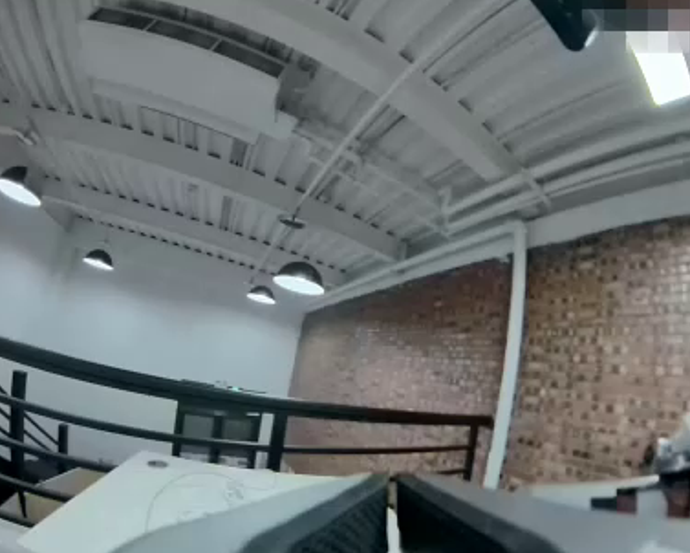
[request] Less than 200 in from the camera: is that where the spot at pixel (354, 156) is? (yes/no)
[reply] Yes.
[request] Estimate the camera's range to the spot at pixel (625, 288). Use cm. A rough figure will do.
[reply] 120 cm.
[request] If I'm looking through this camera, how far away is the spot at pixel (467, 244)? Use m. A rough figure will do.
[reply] 2.44 m.
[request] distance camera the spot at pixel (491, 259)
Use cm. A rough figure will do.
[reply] 229 cm.
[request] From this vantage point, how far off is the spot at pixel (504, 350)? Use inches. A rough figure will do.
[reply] 73 in.
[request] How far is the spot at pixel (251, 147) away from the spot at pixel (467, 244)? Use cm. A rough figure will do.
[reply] 223 cm.
